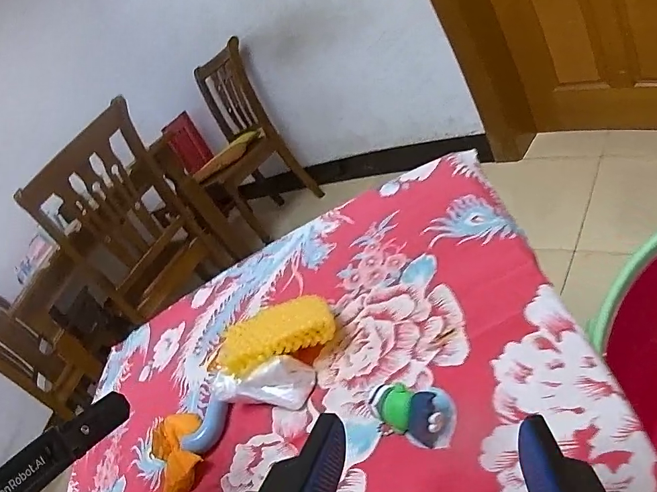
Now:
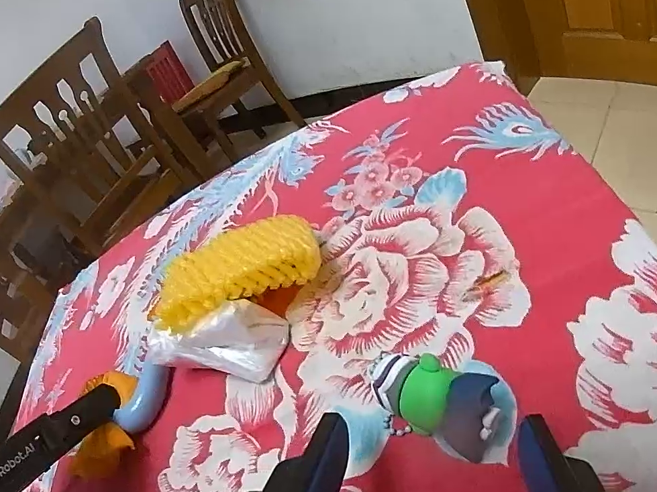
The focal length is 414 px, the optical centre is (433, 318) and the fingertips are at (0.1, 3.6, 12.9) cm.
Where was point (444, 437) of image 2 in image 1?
[411, 434]
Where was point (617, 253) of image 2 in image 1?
[530, 311]
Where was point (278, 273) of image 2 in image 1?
[307, 337]
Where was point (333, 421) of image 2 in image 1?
[329, 422]
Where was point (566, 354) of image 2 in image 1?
[488, 380]
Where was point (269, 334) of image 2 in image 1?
[302, 377]
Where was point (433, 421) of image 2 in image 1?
[404, 423]
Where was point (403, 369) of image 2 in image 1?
[384, 392]
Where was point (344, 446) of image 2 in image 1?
[341, 443]
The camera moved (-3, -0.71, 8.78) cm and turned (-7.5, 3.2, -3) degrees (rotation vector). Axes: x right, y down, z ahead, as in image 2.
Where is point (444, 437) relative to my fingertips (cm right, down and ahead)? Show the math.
Same point in image 1: (411, 434)
Lens distortion: small
Corrected for the turn = (411, 434) rotated by (7.5, -3.2, 3) degrees = (384, 376)
Shift in y = 376 - 437 = -61 px
Pixels from centre = 376 - 318 = 58 px
Depth = (focal length * move down - pixels from centre * move ahead) / shift = (414 * (-0.71) - 58 * 8.78) / (-61) = (-293.94 - 509.24) / (-61) = -803.18 / (-61) = 13.2 cm
Right of the camera = (x - centre x) * depth / focal length = (444 - 433) * 13.2 / 414 = 0.4 cm
Down from the camera = (y - centre y) * depth / focal length = (437 - 318) * 13.2 / 414 = 3.8 cm
Offset = (right, down, depth) - fingertips = (0.4, 3.8, 13.2) - (0.1, 3.6, 12.9) = (0.3, 0.2, 0.3) cm
Between the fingers? yes
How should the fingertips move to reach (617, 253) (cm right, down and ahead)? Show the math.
Same point in image 1: (530, 311)
Lens distortion: too large to triangulate
Estimated depth ~ 15.5 cm
Right of the camera ~ 7.5 cm
Down from the camera ~ -2.6 cm
Offset = (right, down, depth) - fingertips = (7.5, -2.6, 15.5) - (0.1, 3.6, 12.9) = (7.4, -6.2, 2.6) cm
Between the fingers? no
